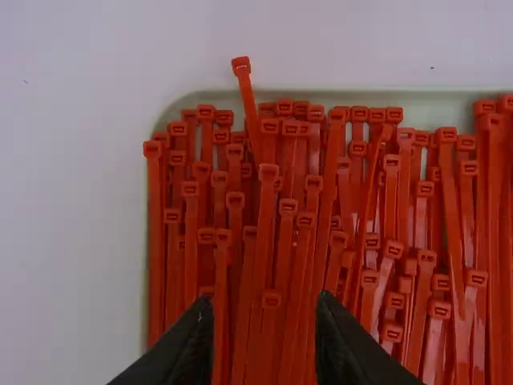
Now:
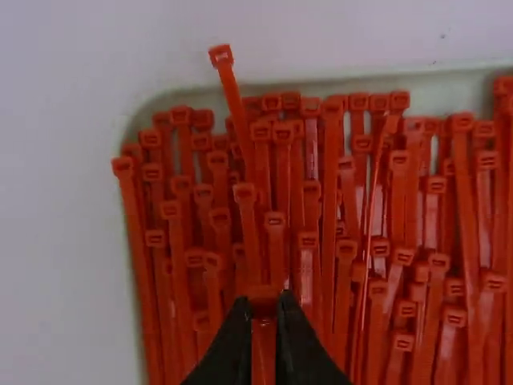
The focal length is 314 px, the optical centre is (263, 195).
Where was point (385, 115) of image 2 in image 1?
[381, 125]
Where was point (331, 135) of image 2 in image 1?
[334, 138]
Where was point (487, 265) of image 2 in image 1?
[471, 265]
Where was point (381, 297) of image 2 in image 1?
[372, 286]
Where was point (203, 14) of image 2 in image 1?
[233, 35]
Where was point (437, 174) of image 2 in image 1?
[426, 180]
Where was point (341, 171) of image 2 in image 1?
[339, 170]
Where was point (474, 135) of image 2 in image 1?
[458, 147]
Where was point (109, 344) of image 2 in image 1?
[115, 316]
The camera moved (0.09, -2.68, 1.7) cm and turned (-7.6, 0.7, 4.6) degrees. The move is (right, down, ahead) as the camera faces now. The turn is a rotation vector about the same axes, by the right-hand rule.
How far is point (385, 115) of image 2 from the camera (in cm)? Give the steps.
Match in image 1: (381, 125)
Lens distortion: small
Corrected for the turn = (381, 125) rotated by (7.6, -0.7, -4.6) degrees = (374, 71)
Parallax in y = 71 − 115 = -44 px
Pixels from centre = 71 − 195 = -124 px
Depth = (focal length × move down − pixels from centre × move ahead) ÷ parallax = (314 × (-2.68) − (-124) × 1.7) ÷ (-44) = (-841.52 − (-210.8)) ÷ (-44) = -630.72 ÷ (-44) = 14.3 cm
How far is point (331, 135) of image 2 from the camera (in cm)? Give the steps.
Match in image 1: (334, 138)
Lens distortion: small
Corrected for the turn = (334, 138) rotated by (7.6, -0.7, -4.6) degrees = (326, 88)
Parallax in y = 88 − 135 = -47 px
Pixels from centre = 88 − 195 = -107 px
Depth = (focal length × move down − pixels from centre × move ahead) ÷ parallax = (314 × (-2.68) − (-107) × 1.7) ÷ (-47) = (-841.52 − (-181.9)) ÷ (-47) = -659.62 ÷ (-47) = 14.0 cm
